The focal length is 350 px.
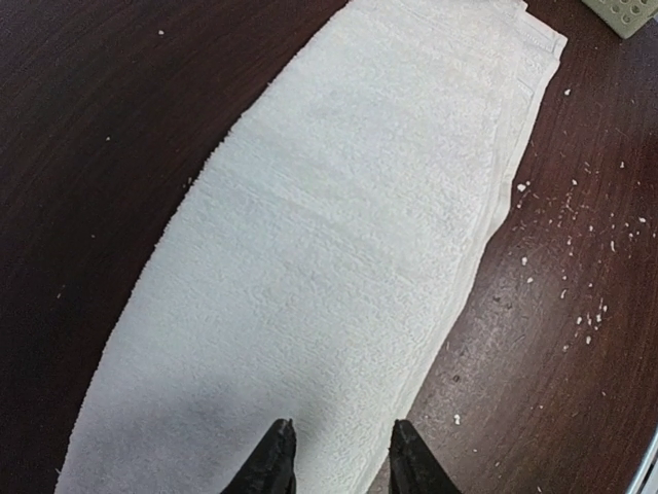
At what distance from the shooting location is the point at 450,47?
0.18 meters

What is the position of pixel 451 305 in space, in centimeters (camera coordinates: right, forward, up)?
(5.0, 14.6, -2.1)

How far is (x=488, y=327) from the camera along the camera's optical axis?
0.15 metres

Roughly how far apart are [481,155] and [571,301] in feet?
0.30

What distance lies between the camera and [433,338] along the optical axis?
14.2cm

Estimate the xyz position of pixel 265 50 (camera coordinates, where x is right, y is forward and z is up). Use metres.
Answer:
(-0.040, 0.166, 0.114)

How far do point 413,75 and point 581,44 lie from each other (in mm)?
189

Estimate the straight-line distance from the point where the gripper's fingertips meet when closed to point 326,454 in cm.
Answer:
4.5

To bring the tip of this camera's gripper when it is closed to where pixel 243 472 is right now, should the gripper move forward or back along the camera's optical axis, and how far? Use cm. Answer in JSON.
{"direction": "back", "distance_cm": 2.8}

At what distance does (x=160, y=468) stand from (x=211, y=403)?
4.1 centimetres

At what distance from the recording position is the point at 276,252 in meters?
0.14

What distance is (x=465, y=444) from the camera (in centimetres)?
13.4

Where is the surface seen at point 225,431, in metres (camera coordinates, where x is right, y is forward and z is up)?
(-0.046, 0.125, -0.071)

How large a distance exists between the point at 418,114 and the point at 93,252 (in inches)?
6.86

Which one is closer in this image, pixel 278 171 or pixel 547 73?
pixel 278 171

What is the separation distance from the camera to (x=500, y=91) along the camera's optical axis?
17.7cm

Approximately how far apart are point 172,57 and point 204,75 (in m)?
0.03

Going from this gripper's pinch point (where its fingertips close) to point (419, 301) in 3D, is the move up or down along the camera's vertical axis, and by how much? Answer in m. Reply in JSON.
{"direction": "up", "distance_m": 0.034}

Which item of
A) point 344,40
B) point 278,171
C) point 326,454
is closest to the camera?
point 326,454

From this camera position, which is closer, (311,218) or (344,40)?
(311,218)

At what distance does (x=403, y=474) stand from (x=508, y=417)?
92 mm

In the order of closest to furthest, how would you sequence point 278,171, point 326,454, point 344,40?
point 326,454 < point 278,171 < point 344,40

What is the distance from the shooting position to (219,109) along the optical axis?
155 millimetres

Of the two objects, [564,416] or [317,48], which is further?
[317,48]

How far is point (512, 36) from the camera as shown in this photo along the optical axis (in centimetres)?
19.2

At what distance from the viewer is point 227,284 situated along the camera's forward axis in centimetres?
13.8

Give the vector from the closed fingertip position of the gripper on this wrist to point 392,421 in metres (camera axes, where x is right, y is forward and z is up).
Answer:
(0.022, 0.040, -0.016)
